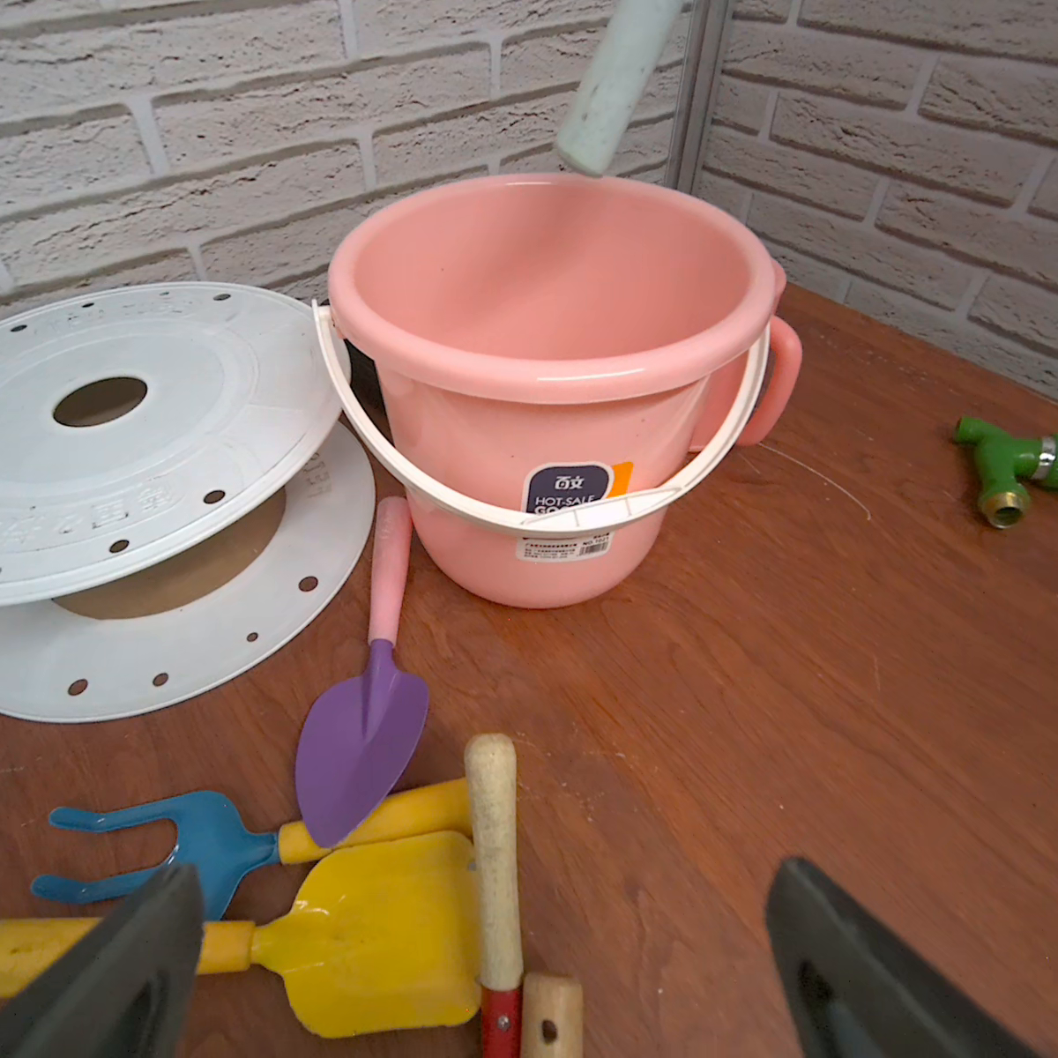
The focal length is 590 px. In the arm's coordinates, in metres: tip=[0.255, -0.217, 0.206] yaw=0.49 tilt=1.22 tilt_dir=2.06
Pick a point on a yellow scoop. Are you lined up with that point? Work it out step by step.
Yellow scoop: at (368, 949)
Where the gripper would land if it went straight down: (485, 1029)
Offset right in the picture ≈ -0.050 m
Offset up in the picture ≈ 0.027 m
Picture right, in the arm's axes = (cos(yaw), sin(yaw)) = (cos(0.49), sin(0.49)) = (0.882, 0.471)
Picture up, in the arm's axes = (-sin(yaw), cos(yaw)) = (-0.471, 0.882)
Move = offset right × picture right + offset up × picture up = -0.050 × (0.882, 0.471) + 0.027 × (-0.471, 0.882) = (-0.057, 0.000) m
Goal = tip + move = (0.255, -0.217) + (-0.057, 0.000) = (0.198, -0.217) m
Distance to move = √((-0.057)² + 0.000²) = 0.057 m
Lined up (within 0.02 m)? 0.057 ≥ 0.02, so no
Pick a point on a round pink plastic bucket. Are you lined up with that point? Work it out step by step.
Round pink plastic bucket: at (556, 310)
Where the gripper would land if it went straight down: (485, 1029)
Offset right in the picture ≈ 0.045 m
Offset up in the picture ≈ 0.346 m
Picture right, in the arm's axes = (cos(yaw), sin(yaw)) = (cos(0.49), sin(0.49)) = (0.882, 0.471)
Picture up, in the arm's axes = (-sin(yaw), cos(yaw)) = (-0.471, 0.882)
Move = offset right × picture right + offset up × picture up = 0.045 × (0.882, 0.471) + 0.346 × (-0.471, 0.882) = (-0.123, 0.326) m
Goal = tip + move = (0.255, -0.217) + (-0.123, 0.326) = (0.132, 0.109) m
Distance to move = √((-0.123)² + 0.326²) = 0.348 m
Lined up (within 0.02 m)? 0.348 ≥ 0.02, so no
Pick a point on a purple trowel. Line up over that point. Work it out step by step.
Purple trowel: at (362, 729)
Where the gripper would land if it went straight down: (485, 1029)
Offset right in the picture ≈ -0.066 m
Offset up in the picture ≈ 0.121 m
Picture right, in the arm's axes = (cos(yaw), sin(yaw)) = (cos(0.49), sin(0.49)) = (0.882, 0.471)
Picture up, in the arm's axes = (-sin(yaw), cos(yaw)) = (-0.471, 0.882)
Move = offset right × picture right + offset up × picture up = -0.066 × (0.882, 0.471) + 0.121 × (-0.471, 0.882) = (-0.115, 0.076) m
Goal = tip + move = (0.255, -0.217) + (-0.115, 0.076) = (0.140, -0.141) m
Distance to move = √((-0.115)² + 0.076²) = 0.138 m
Lined up to begin with (within 0.02 m)? 0.138 ≥ 0.02, so no
